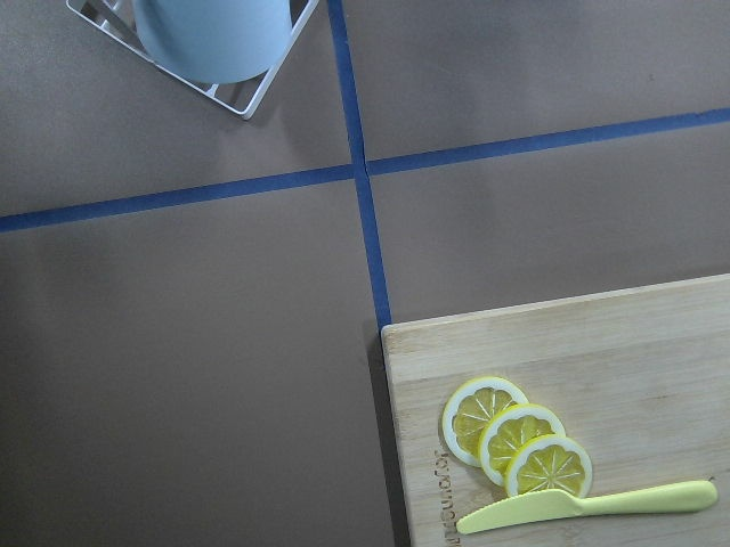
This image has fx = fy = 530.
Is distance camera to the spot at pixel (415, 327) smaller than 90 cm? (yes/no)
Yes
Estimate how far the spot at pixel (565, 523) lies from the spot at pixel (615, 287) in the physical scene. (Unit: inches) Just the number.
6.5
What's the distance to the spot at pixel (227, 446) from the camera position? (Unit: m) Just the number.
0.364
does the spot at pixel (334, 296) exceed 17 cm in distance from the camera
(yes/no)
Yes
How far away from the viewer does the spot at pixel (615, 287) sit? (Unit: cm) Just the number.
37.1
